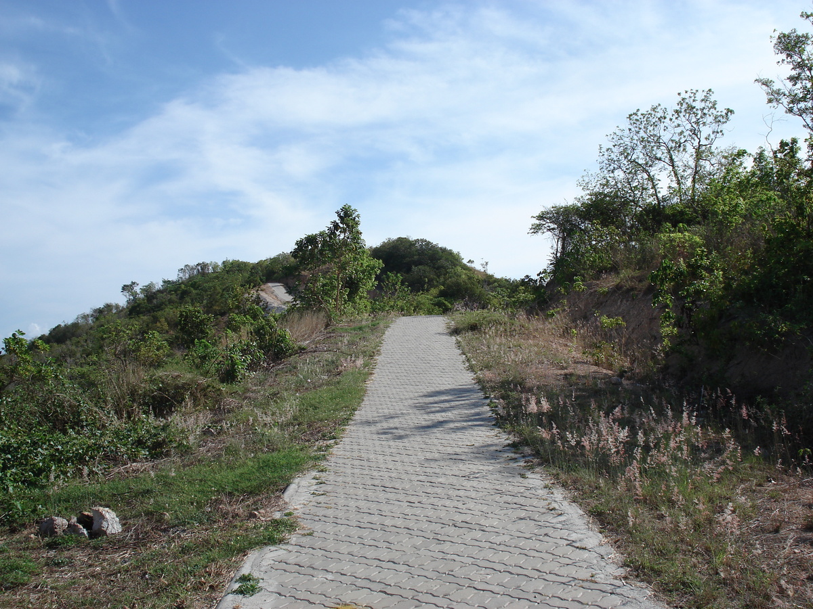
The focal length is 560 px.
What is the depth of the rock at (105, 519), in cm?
482.4
